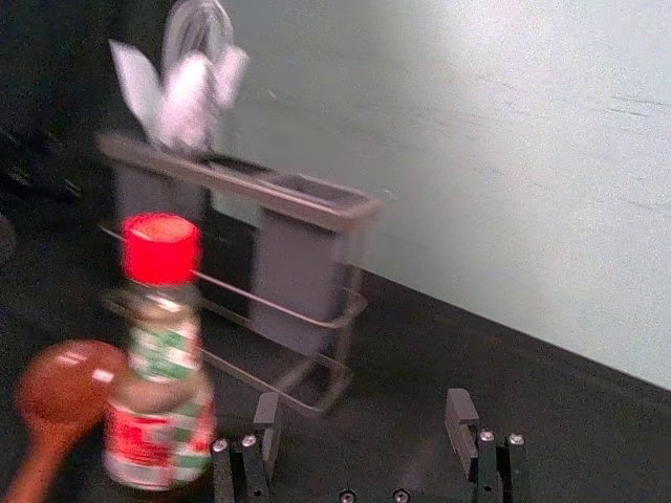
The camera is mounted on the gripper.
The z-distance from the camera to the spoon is 27.1 centimeters.
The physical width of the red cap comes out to 3.4 centimeters.
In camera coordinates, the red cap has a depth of 18.2 centimeters.
